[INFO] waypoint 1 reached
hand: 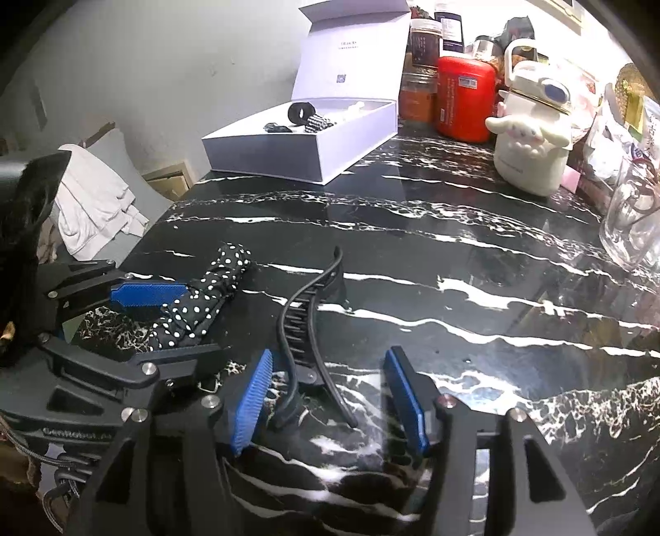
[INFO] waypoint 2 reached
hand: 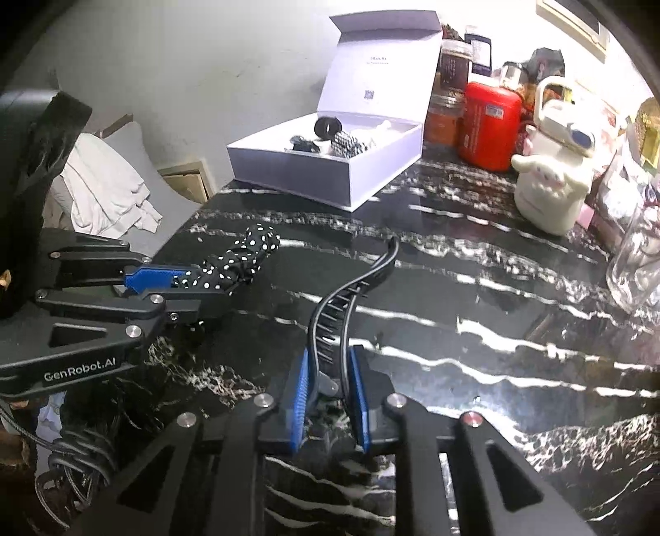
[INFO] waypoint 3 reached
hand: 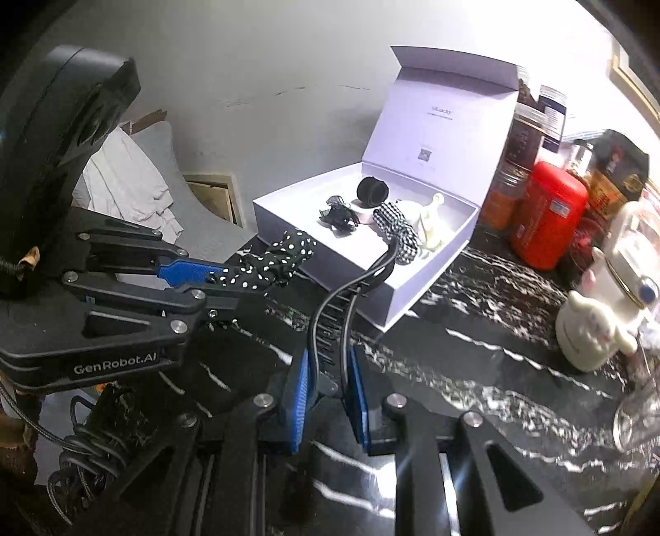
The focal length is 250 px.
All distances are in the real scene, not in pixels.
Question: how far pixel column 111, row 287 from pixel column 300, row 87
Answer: 65.5 centimetres

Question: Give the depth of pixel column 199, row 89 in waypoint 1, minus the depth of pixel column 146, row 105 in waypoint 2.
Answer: -9.2 centimetres

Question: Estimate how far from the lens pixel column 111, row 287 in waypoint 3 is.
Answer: 6.9 centimetres

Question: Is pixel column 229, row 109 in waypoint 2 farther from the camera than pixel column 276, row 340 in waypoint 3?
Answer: Yes

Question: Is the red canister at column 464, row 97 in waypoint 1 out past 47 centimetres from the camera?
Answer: No

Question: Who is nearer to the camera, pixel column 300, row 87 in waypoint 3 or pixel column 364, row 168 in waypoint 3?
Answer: Pixel column 364, row 168 in waypoint 3

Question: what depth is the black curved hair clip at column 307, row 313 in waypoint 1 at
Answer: 14.1 centimetres

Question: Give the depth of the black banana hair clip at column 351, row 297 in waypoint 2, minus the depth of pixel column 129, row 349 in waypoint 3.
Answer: 6.6 centimetres

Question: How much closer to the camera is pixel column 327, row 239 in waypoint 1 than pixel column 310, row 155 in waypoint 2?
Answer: 5.0 centimetres

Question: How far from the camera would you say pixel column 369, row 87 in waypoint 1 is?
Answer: 32.8 centimetres

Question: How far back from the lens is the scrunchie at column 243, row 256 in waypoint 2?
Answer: 14.9 centimetres

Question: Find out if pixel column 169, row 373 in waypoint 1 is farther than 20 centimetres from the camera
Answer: No

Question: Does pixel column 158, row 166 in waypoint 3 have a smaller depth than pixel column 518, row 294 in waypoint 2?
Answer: No

